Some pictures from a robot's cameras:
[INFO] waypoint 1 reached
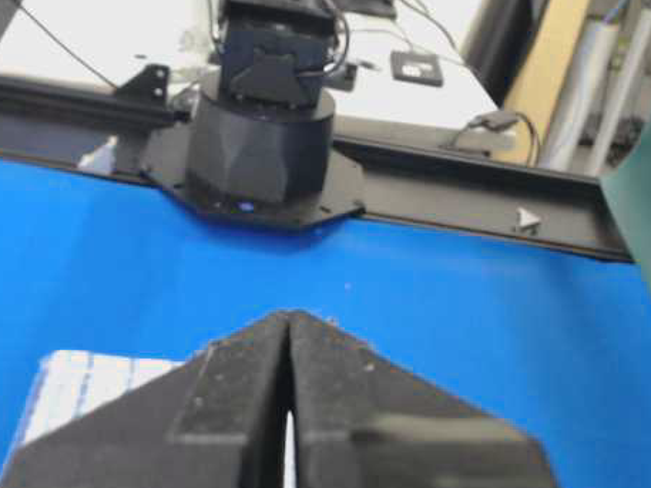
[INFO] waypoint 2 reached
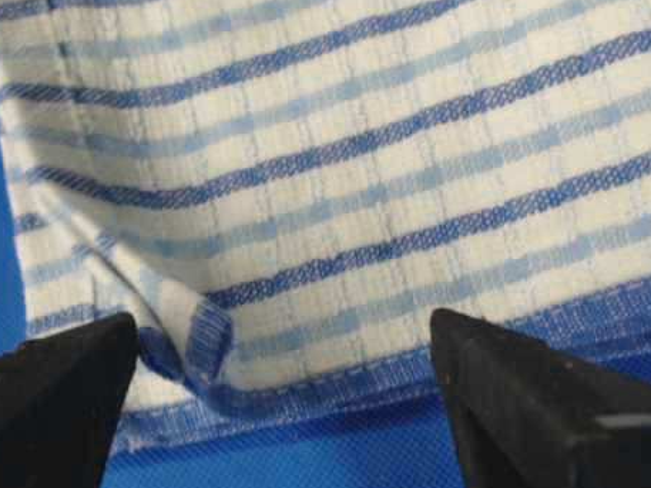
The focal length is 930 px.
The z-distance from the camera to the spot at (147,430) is 8.0 inches.
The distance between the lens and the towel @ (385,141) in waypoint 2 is 8.4 inches.
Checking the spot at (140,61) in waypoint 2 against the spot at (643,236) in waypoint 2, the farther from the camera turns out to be the spot at (140,61) in waypoint 2.
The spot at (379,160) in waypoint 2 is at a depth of 8.3 inches.
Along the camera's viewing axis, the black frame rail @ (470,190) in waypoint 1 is 37.9 inches out.
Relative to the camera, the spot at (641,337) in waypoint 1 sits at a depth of 29.4 inches.
